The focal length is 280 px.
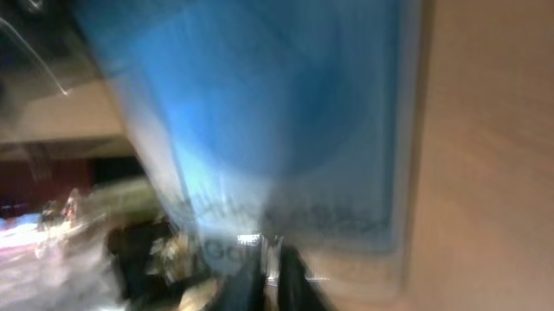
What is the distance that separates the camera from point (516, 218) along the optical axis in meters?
0.186

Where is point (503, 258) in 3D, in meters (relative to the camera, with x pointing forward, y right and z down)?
(0.193, 0.159, 0.072)

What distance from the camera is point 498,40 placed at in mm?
186

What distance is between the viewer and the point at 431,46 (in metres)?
0.215

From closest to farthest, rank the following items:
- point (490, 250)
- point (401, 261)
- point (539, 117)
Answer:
point (539, 117)
point (490, 250)
point (401, 261)

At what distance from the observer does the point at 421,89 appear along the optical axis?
223 millimetres

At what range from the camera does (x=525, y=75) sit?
0.583 feet

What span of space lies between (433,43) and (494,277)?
0.580 feet

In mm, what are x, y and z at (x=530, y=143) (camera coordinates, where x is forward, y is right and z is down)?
(178, 164, -7)

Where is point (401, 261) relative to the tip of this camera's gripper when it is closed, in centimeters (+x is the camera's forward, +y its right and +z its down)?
(15.2, 11.2, 6.0)

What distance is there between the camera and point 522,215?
18.4cm

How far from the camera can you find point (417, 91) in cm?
22.5

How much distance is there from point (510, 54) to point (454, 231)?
13.0 cm

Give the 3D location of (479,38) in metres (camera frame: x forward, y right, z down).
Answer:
(0.193, 0.142, -0.081)

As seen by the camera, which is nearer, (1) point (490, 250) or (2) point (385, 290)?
(1) point (490, 250)

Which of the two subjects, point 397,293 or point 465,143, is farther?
point 397,293

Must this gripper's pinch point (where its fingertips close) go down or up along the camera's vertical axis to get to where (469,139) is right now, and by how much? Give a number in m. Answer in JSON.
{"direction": "up", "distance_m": 0.046}

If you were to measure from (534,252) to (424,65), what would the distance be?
149mm

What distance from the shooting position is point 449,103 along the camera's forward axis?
210 millimetres

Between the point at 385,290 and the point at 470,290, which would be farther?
the point at 385,290

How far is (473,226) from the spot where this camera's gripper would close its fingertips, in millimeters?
183

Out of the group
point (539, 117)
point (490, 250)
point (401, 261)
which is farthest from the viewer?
point (401, 261)

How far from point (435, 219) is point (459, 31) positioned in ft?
0.470

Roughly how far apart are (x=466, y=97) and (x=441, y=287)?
0.150 meters

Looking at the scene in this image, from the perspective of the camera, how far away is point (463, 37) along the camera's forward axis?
200 millimetres

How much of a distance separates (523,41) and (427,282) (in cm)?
18.9
